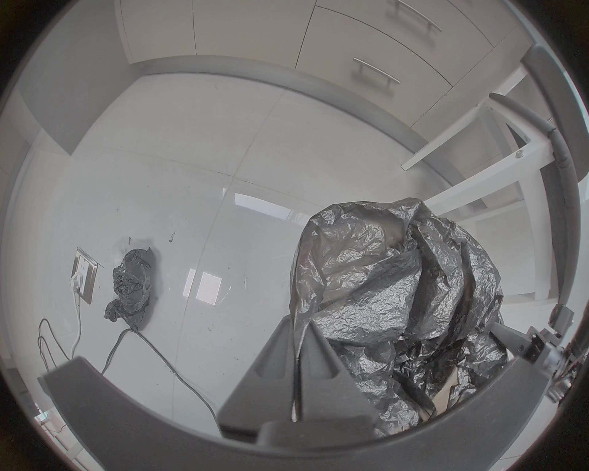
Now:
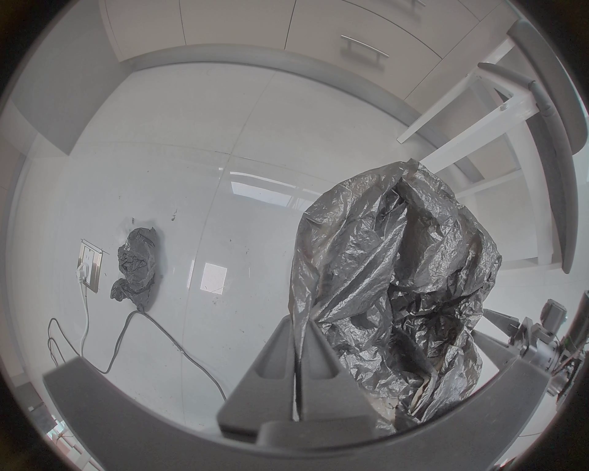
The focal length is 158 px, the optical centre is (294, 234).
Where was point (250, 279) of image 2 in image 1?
[247, 308]
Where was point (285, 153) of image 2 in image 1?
[290, 178]
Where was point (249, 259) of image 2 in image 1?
[247, 287]
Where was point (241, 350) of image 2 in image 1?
[235, 376]
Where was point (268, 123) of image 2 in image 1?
[274, 145]
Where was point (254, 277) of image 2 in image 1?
[252, 306]
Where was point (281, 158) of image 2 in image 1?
[285, 183]
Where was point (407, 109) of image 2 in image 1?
[414, 136]
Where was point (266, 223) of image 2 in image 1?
[266, 251]
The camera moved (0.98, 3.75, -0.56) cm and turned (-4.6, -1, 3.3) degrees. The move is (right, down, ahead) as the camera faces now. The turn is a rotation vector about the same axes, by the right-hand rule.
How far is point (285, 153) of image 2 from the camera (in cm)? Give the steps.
Same point in image 1: (290, 178)
Lens distortion: too large to triangulate
Depth ≈ 38.1 cm
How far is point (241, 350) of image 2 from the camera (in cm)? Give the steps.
Same point in image 1: (235, 376)
Lens distortion: too large to triangulate
Depth ≈ 28.9 cm
